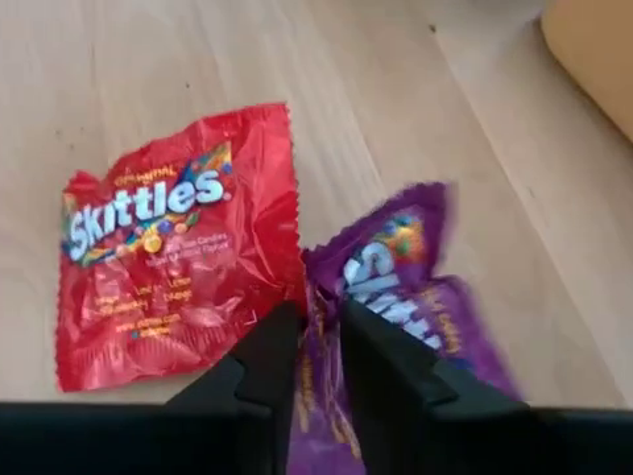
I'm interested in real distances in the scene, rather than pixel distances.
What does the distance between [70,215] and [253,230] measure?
67 mm

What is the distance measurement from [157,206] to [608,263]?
0.506ft

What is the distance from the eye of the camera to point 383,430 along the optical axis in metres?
0.076

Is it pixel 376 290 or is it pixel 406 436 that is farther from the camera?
pixel 376 290

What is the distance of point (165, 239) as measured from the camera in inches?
4.31

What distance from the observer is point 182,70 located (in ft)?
0.547

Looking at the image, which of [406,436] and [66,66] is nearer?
[406,436]

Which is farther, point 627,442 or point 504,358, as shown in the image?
point 504,358

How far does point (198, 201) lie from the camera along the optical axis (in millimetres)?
109

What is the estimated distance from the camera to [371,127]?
6.63 inches

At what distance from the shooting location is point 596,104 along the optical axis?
0.610 ft

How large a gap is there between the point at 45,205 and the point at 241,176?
80 millimetres

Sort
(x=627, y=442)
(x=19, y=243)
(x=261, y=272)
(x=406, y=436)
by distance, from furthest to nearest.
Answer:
(x=19, y=243) > (x=261, y=272) > (x=406, y=436) > (x=627, y=442)

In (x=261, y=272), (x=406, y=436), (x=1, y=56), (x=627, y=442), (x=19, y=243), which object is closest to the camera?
(x=627, y=442)

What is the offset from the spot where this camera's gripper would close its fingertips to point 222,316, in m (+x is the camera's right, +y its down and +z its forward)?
(-0.024, 0.000, -0.005)

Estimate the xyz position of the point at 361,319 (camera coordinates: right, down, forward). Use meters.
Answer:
(0.010, 0.018, 0.093)

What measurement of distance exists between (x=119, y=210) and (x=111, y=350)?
0.038 meters

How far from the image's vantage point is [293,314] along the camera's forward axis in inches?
3.73

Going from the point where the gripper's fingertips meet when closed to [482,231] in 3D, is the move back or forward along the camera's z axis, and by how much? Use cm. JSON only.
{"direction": "forward", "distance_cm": 4.9}

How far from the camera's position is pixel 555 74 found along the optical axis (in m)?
0.190

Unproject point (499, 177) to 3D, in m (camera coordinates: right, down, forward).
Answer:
(0.068, -0.023, 0.168)

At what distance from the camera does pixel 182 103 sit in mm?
161

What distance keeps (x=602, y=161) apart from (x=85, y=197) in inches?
7.46

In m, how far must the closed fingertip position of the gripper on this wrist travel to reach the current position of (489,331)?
0.067

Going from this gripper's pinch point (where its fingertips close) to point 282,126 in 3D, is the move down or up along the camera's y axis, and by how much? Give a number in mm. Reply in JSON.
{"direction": "up", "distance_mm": 48}

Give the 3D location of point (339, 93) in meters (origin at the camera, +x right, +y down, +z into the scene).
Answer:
(0.009, -0.057, 0.173)

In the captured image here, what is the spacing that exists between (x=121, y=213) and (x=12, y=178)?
0.060 metres
